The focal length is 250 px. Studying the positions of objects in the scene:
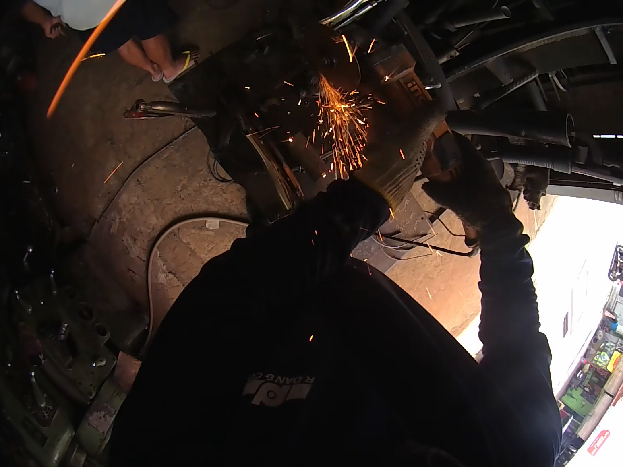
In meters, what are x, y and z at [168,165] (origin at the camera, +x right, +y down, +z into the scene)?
(-0.792, -0.381, 1.167)

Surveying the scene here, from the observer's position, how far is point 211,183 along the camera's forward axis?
48.02 inches

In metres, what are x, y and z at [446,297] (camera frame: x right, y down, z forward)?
(1.066, 0.501, 1.704)

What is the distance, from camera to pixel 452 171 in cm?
27.2

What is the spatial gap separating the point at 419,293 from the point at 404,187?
153.8 centimetres

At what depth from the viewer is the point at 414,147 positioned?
9.12 inches

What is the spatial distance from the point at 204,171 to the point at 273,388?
4.124 ft

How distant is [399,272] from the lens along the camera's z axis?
1.458 m

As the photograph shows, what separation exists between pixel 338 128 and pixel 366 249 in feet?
1.803

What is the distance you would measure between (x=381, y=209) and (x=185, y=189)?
122.6cm

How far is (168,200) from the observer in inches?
47.22

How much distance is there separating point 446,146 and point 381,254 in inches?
23.57

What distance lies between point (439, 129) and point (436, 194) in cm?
8.6

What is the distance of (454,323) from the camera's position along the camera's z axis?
1.877 m

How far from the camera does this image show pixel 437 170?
278 millimetres

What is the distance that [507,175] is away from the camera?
484 millimetres

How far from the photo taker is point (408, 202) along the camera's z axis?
807 mm

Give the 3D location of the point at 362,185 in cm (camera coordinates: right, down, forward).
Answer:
(5.2, -5.0, 25.2)
